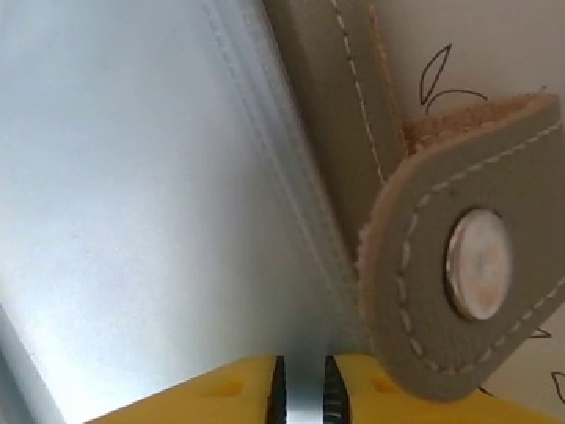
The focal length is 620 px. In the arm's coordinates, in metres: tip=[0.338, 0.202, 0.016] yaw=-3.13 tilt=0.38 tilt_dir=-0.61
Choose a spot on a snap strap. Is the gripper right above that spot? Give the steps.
Snap strap: at (477, 259)
Where the gripper would land: (309, 382)
Gap right in the picture ≈ 0.023 m
Gap up in the picture ≈ 0.031 m
Picture right, in the arm's axes = (cos(yaw), sin(yaw)) = (cos(-3.13), sin(-3.13)) = (-1.000, -0.012)
Picture up, in the arm's axes = (-sin(yaw), cos(yaw)) = (0.012, -1.000)
Move = gap right × picture right + gap up × picture up = 0.023 × (-1.000, -0.012) + 0.031 × (0.012, -1.000) = (-0.023, -0.031) m
Goal = tip + move = (0.338, 0.202) + (-0.023, -0.031) = (0.315, 0.171) m
Length of the move = √((-0.023)² + (-0.031)²) = 0.039 m
Lined up (within 0.02 m)? 0.039 ≥ 0.02, so no
